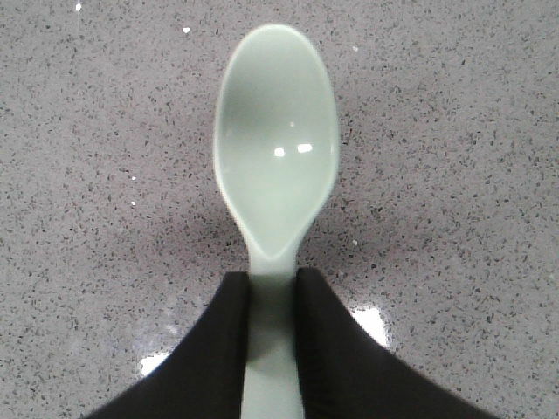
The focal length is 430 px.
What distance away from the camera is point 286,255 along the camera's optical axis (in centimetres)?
11.5

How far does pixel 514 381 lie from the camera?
26.2 cm

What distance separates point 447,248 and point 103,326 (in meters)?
0.221

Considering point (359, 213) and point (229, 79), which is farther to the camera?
point (359, 213)

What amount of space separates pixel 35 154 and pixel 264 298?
0.240m

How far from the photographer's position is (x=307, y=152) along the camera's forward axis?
119 mm

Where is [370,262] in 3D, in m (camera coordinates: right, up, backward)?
(0.064, -0.045, -0.274)

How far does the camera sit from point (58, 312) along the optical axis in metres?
0.274

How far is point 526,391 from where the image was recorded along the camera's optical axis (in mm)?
261

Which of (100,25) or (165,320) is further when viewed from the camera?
(100,25)

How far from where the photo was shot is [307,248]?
10.85 inches

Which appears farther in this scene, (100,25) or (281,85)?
(100,25)

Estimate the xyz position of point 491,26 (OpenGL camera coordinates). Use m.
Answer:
(0.150, 0.111, -0.296)

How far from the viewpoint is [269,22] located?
0.300 m

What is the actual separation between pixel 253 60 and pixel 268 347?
72 millimetres

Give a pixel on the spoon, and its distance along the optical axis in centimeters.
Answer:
(277, 157), 11.9 centimeters

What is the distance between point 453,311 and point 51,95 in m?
0.297

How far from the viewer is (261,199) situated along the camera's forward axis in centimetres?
11.9
